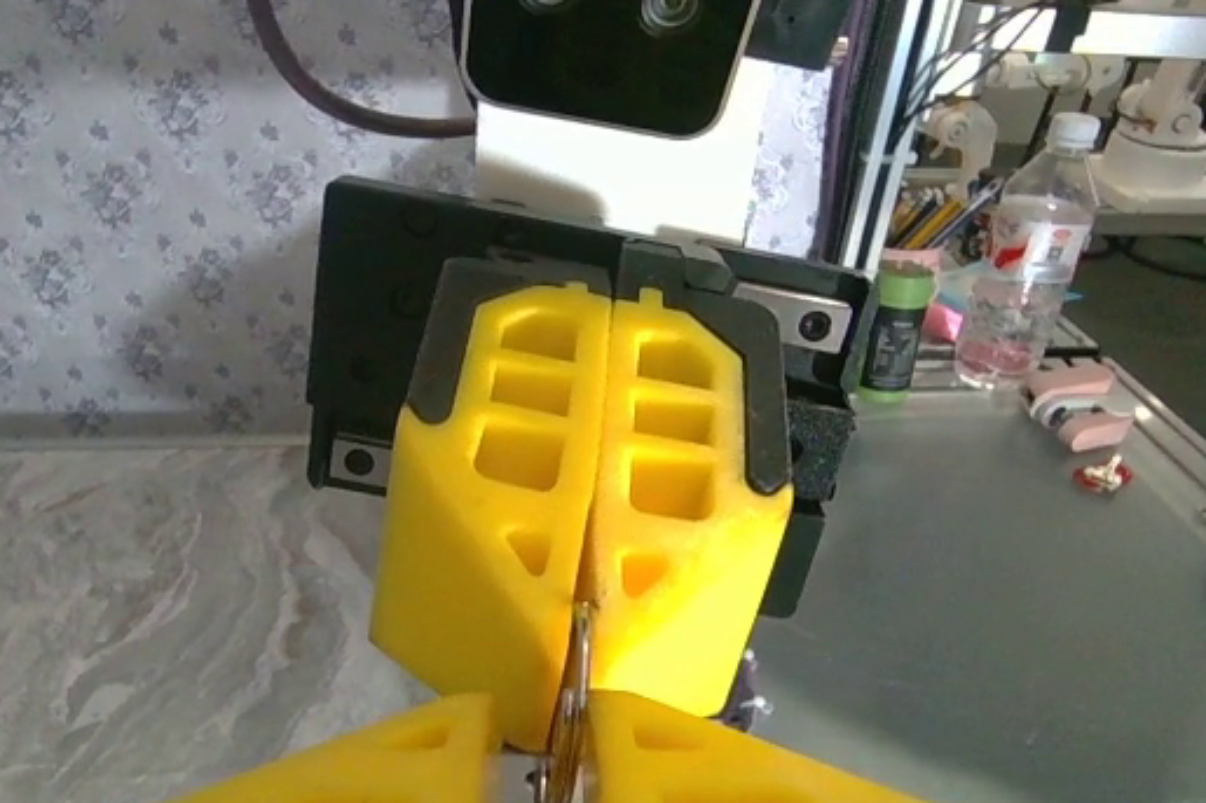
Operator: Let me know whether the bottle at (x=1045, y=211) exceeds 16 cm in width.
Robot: no
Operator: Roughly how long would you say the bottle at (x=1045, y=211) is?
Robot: Roughly 22.7 cm at its longest.
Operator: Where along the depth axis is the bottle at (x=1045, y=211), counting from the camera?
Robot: Looks like 70.7 cm.
